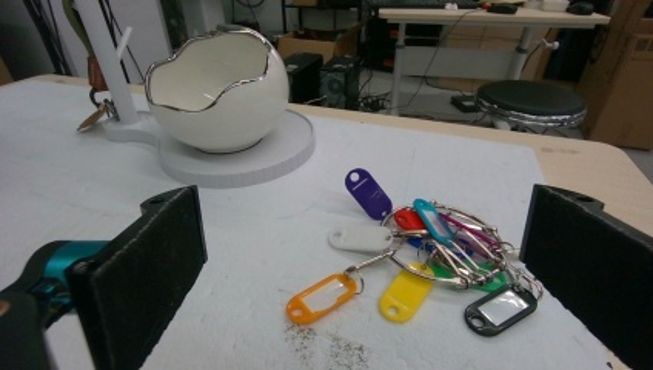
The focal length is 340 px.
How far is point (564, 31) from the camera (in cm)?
200.9
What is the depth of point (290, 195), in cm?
29.8
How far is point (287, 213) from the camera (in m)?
0.278
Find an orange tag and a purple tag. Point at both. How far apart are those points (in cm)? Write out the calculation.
Orange tag: pixel (331, 292), depth ≈ 21.1 cm
Purple tag: pixel (364, 188), depth ≈ 26.4 cm
Gap across the image ≈ 6.9 cm
Depth gap = 26.4 − 21.1 = 5.3 cm
Distance = √(gap across the image² + depth gap²) = √(6.9² + 5.3²) = 8.7 cm
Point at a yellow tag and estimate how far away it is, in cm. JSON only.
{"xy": [407, 292], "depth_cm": 20.9}
